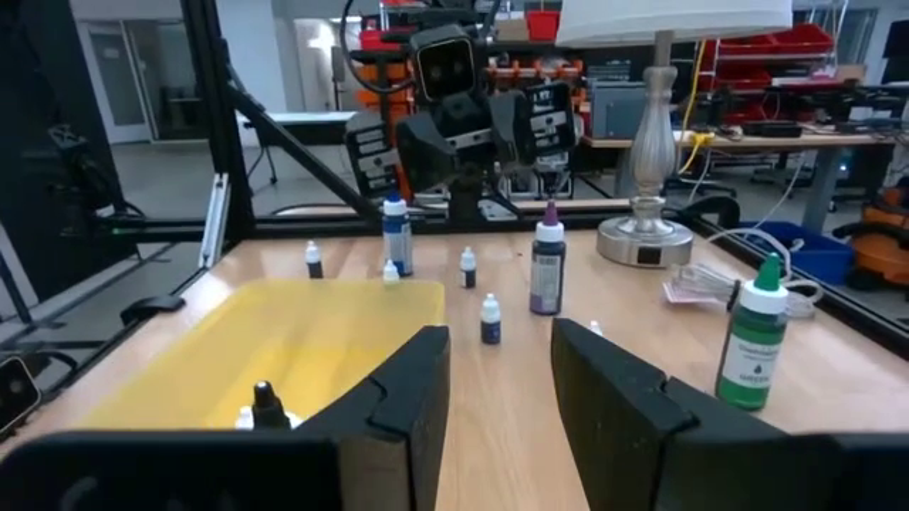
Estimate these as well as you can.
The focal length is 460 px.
Query: How far is it, along the gripper's heading, from the fingertips to the white cap near (x=490, y=317)? A rough figure will do. Write numbers in words.
Result: twenty-eight centimetres
Query: Is the yellow tray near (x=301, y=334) rightward of where the gripper currently is? Return a boolean.
Result: false
Query: Please report the left/right offset of the green bottle from the gripper. A rough figure will do. Write numbers in words.
Result: right: twenty centimetres
